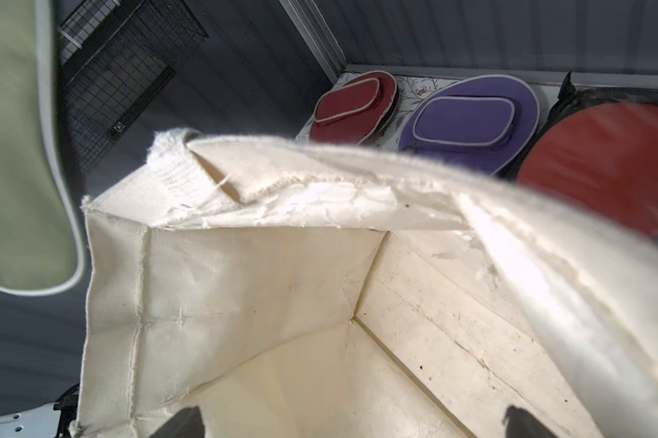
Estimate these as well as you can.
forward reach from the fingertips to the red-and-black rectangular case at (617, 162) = 26.7cm
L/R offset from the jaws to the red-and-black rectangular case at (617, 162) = 26.1cm right
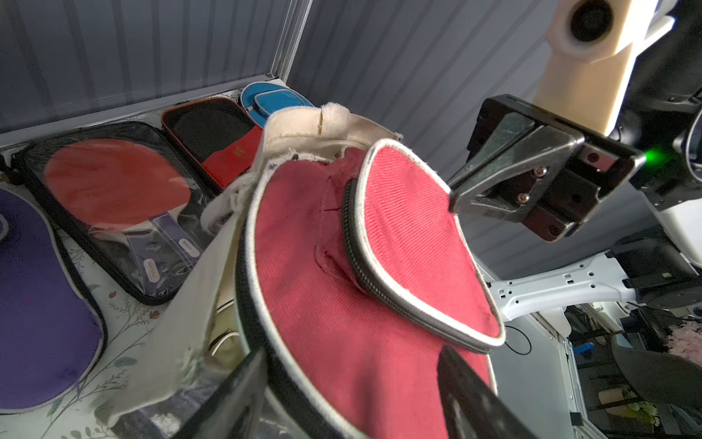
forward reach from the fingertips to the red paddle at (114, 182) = 28.2cm
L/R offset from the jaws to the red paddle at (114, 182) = 34.6cm left
